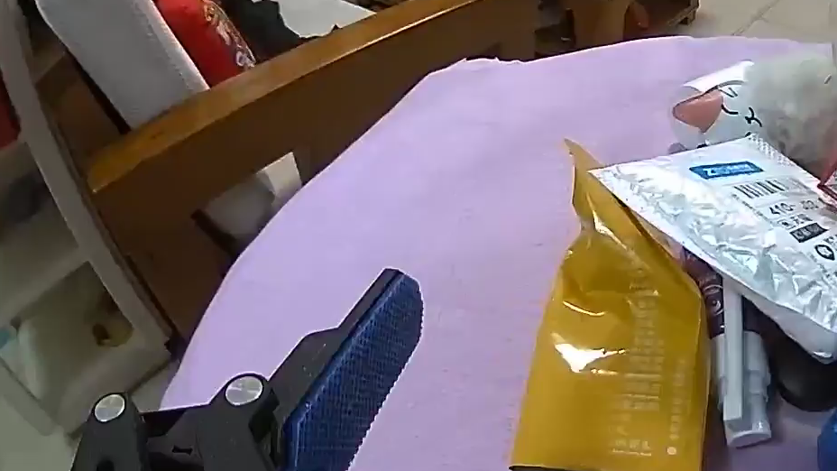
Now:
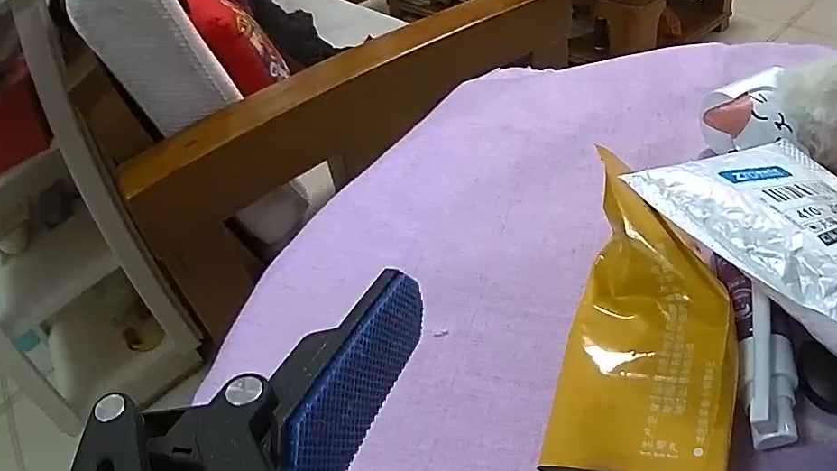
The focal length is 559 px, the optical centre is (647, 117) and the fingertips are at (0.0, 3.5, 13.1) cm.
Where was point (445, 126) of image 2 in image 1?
[411, 118]
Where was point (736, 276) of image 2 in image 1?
[707, 273]
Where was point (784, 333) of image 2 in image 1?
[756, 330]
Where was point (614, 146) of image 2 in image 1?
[583, 140]
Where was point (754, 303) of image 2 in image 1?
[725, 300]
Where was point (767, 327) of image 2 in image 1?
[738, 324]
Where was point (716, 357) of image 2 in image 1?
[688, 354]
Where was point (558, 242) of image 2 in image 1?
[525, 236]
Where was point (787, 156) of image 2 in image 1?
[758, 151]
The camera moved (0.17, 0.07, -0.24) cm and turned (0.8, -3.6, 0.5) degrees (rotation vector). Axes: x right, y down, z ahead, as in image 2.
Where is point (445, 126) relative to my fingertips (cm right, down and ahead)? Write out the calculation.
Same point in image 1: (411, 118)
Lens distortion: small
Corrected for the turn = (411, 118) rotated by (-0.8, 3.6, -0.5) degrees = (451, 128)
Shift in x = 451 − 445 = 6 px, too small to triangulate
Estimated depth ≈ 32.8 cm
Right of the camera ≈ -12.4 cm
Down from the camera ≈ 0.6 cm
From the fingertips = (right, down, depth) − fingertips = (-12.4, 0.6, 32.8) − (0.0, 3.5, 13.1) = (-12.4, -2.9, 19.7) cm
Would the fingertips close on that exact spot? no
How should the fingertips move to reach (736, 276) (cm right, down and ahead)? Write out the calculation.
Same point in image 1: (707, 273)
Lens distortion: small
Corrected for the turn = (707, 273) rotated by (-0.8, 3.6, -0.5) degrees = (745, 282)
Shift in x = 745 − 736 = 9 px, too small to triangulate
Estimated depth ≈ 17.1 cm
Right of the camera ≈ 2.8 cm
Down from the camera ≈ 5.0 cm
From the fingertips = (right, down, depth) − fingertips = (2.8, 5.0, 17.1) − (0.0, 3.5, 13.1) = (2.8, 1.5, 4.0) cm
Would the fingertips close on that exact spot? no
